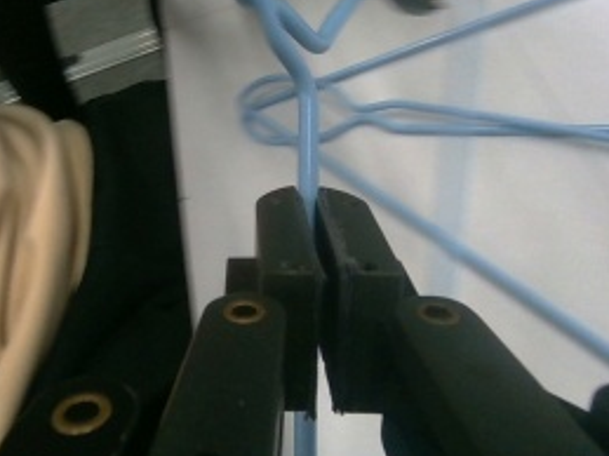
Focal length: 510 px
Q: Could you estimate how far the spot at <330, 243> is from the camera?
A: Roughly 9 centimetres from the viewpoint.
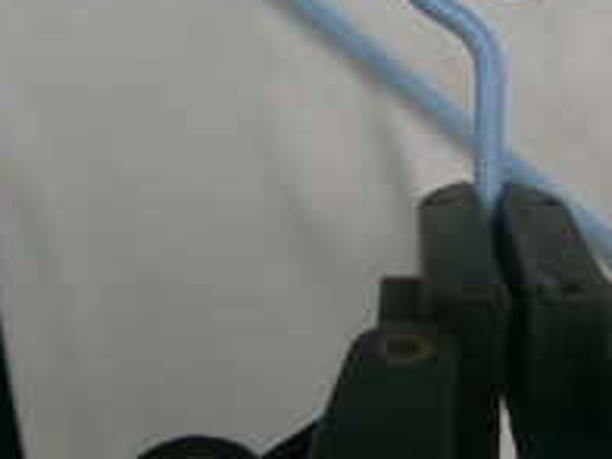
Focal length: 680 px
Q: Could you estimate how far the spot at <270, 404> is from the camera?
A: Roughly 15 centimetres from the viewpoint.
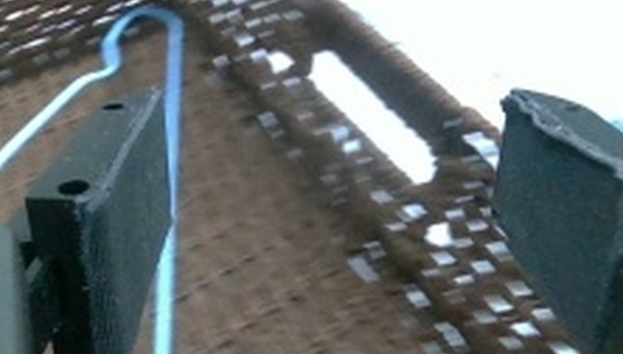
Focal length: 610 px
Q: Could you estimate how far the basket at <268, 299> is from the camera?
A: Roughly 28 centimetres from the viewpoint.
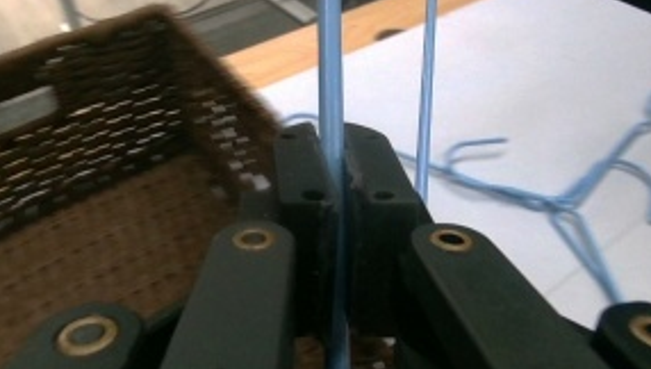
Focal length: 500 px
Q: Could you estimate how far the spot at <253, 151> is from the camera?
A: Roughly 30 centimetres from the viewpoint.
